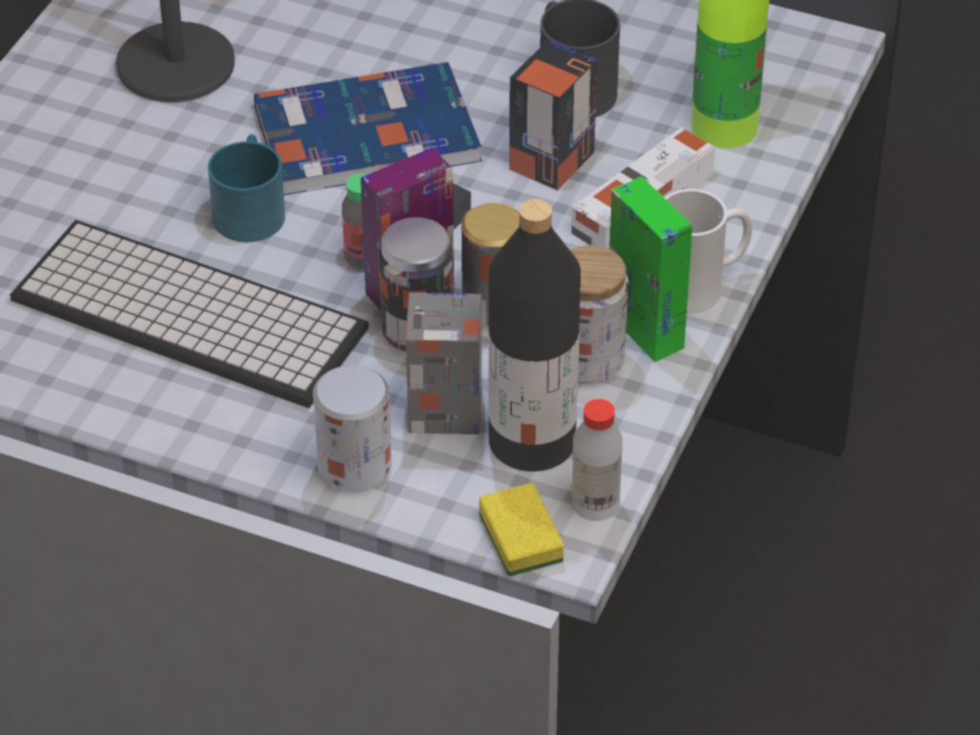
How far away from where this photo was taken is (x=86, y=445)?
113.20 inches

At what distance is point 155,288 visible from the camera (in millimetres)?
3008

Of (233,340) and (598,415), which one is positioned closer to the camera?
(598,415)

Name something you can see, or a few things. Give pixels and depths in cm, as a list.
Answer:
- can [352, 428]: 275.8 cm

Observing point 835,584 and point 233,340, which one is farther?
point 835,584

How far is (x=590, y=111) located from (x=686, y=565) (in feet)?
2.635

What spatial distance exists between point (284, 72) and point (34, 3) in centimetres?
136.0

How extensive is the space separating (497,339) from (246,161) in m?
0.492

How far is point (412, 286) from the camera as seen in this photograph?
2889mm

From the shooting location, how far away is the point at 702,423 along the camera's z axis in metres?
3.887

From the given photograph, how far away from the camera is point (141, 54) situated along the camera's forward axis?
10.779 feet

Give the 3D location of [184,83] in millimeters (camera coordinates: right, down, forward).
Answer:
(-347, -322, 3248)

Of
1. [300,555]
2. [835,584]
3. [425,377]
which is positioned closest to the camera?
[300,555]

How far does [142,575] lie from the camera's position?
2.727 metres

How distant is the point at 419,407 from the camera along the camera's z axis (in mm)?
2855

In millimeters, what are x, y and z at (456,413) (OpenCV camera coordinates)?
(-33, 46, 2861)

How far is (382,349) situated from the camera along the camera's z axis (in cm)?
296.7

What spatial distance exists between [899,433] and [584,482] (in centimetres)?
120.0
